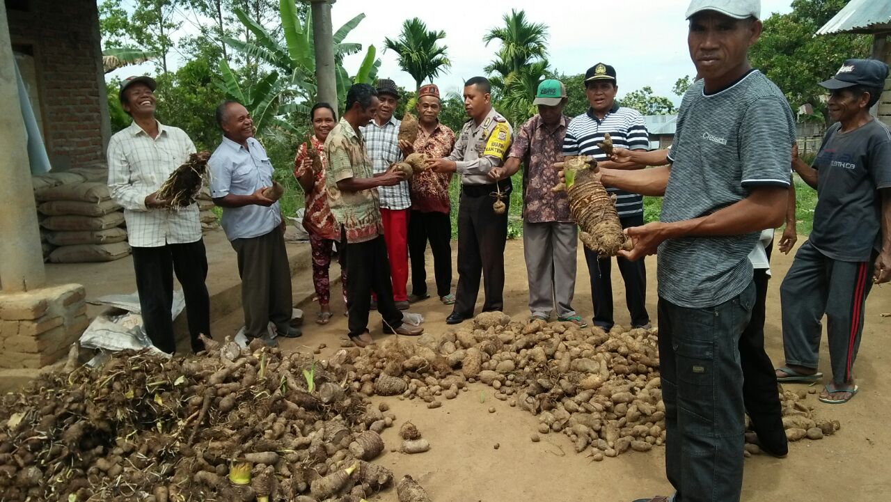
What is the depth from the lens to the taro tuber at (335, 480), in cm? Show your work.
Opposite edges: (310, 488), (360, 465)
True size parallel to the image plane ≈ 27.0 cm
Size in the image = √((360 - 310)² + (488 - 465)²) = 55 px
Focal length ≈ 610 px
Distance from the camera = focal length × true size / size in the image = 610 × 27.0 / 55 = 299.5 cm
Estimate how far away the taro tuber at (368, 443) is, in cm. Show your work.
Opposite edges: (348, 446), (384, 446)
True size parallel to the image plane ≈ 19.9 cm
Size in the image = 384 - 348 = 36 px
Distance from the camera = focal length × true size / size in the image = 610 × 19.9 / 36 = 337.2 cm
